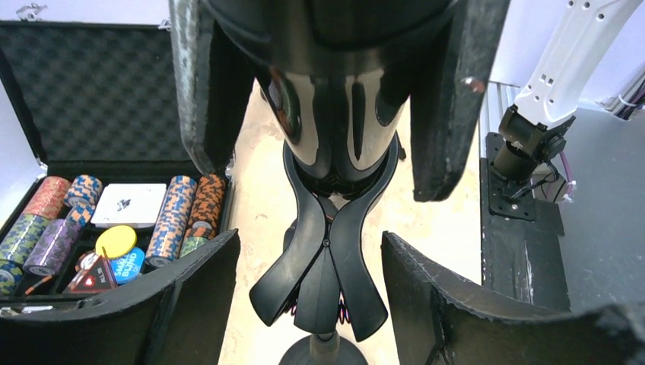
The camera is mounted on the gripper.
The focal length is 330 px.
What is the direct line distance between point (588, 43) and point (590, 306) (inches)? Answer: 13.2 inches.
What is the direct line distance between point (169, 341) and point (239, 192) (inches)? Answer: 18.6 inches.
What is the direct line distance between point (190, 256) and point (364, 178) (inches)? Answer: 2.7 inches.
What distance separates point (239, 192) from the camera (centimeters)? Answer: 54.0 centimeters.
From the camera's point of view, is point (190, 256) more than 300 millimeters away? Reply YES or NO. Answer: NO.
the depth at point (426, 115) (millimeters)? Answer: 64 millimeters.
